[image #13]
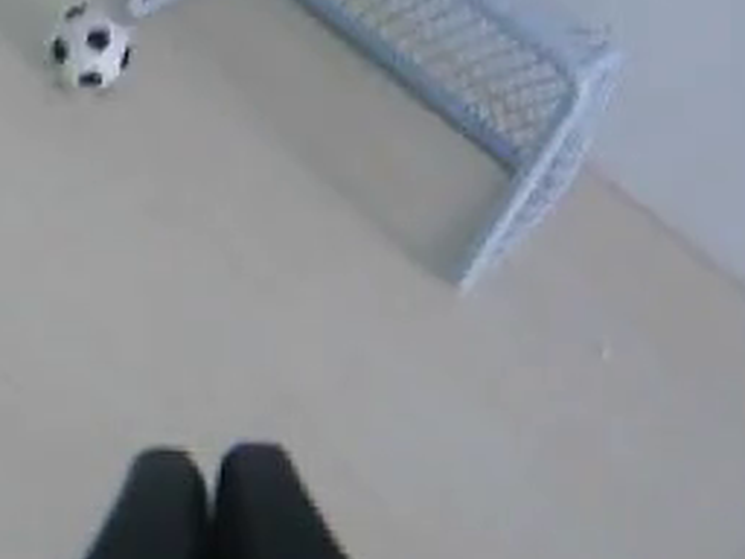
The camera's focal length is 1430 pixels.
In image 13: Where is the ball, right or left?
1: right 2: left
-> 2
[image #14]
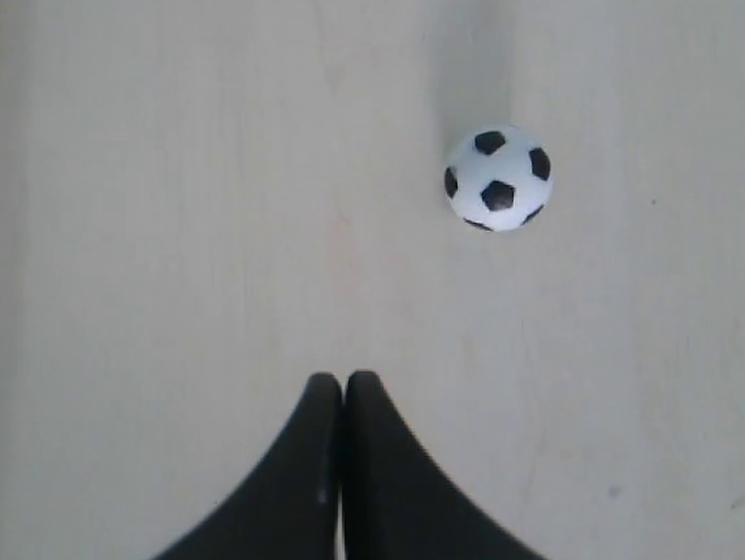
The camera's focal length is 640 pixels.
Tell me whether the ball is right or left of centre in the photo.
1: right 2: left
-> 1
